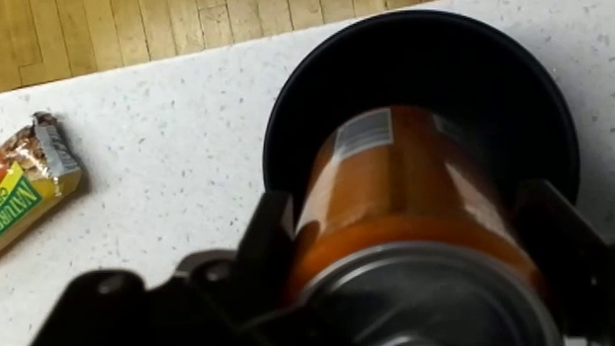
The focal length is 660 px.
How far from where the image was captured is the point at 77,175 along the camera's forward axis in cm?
34.9

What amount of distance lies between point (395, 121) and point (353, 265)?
66 mm

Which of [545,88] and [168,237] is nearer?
[545,88]

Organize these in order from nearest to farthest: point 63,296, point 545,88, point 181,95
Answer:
1. point 63,296
2. point 545,88
3. point 181,95

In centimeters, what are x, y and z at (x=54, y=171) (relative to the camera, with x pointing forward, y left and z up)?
(33.7, 13.2, 0.1)

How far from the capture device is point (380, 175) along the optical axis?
14.8cm

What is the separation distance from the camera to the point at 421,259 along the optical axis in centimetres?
12.1

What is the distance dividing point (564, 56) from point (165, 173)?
0.208 meters

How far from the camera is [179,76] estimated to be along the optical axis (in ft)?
1.120

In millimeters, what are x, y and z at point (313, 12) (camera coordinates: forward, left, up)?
(1259, -10, 309)

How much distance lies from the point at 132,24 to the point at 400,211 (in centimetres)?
129.2

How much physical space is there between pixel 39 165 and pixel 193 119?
0.084m

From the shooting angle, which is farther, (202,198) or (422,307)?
(202,198)

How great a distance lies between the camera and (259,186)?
34.2cm

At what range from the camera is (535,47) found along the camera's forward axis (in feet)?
1.031

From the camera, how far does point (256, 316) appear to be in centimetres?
10.8

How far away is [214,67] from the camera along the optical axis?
0.337 metres

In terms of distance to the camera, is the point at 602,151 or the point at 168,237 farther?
the point at 168,237

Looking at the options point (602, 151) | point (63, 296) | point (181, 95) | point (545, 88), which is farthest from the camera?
point (181, 95)

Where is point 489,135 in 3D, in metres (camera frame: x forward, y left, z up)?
(0.303, -0.083, 0.017)

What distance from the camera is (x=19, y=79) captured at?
4.571ft

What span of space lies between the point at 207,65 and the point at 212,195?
0.068 meters

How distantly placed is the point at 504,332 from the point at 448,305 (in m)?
0.012
